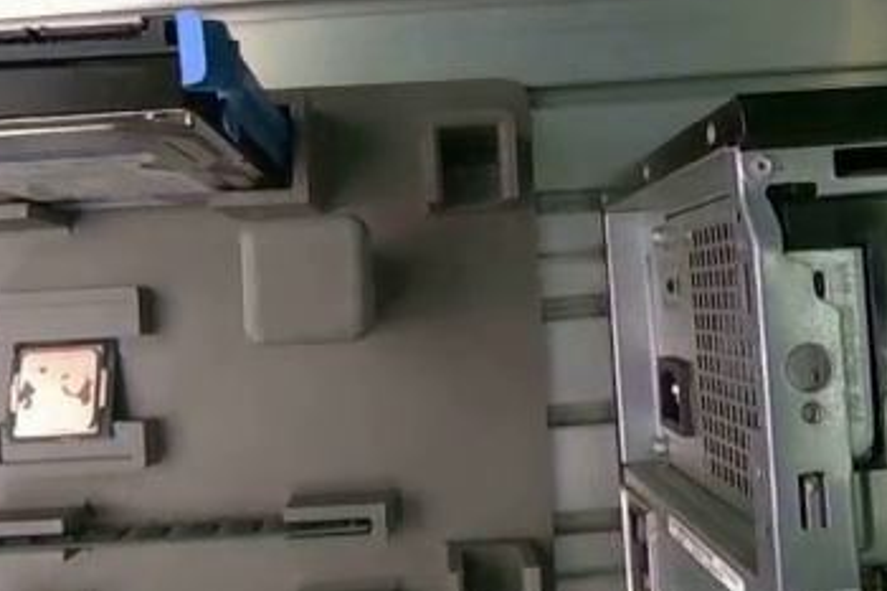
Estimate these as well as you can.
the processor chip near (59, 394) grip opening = 3.5 cm.
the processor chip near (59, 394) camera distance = 35.6 cm.
